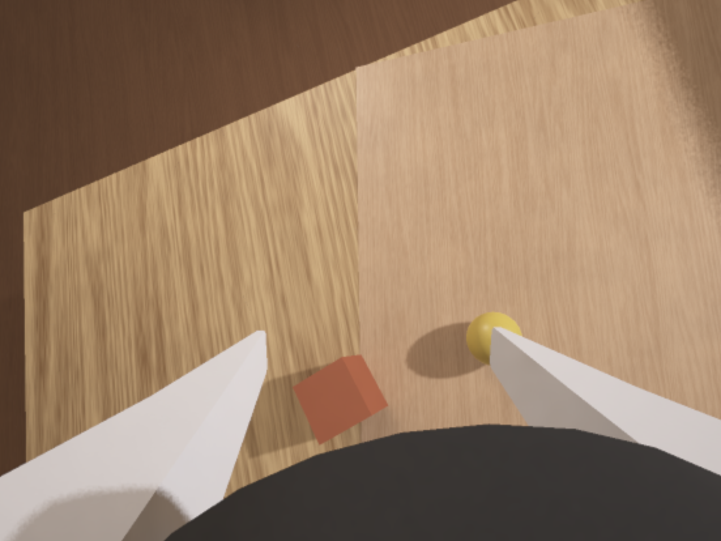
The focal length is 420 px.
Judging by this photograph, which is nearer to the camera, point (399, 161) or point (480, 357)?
point (480, 357)

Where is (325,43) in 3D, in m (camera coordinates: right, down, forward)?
(-0.133, -0.876, 1.596)

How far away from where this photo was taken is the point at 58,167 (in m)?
1.983

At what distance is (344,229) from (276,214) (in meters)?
0.081

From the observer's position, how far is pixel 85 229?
1.752ft

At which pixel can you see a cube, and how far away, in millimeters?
[340, 396], 340 millimeters

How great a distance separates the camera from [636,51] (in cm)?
35.5

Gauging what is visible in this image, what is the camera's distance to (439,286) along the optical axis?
0.379 m

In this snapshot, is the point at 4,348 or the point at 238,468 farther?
the point at 4,348

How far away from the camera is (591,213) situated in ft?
1.141

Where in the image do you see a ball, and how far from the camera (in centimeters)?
[482,333], 32.2 centimeters

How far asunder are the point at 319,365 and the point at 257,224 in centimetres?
16.5

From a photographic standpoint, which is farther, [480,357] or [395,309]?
[395,309]

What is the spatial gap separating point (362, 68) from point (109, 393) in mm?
463

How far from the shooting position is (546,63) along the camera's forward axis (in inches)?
14.86

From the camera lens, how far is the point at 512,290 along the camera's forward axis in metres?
0.359

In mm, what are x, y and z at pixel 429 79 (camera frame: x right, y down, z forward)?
(68, -190, 412)

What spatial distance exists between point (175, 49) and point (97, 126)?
0.524 m

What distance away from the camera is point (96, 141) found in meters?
1.926
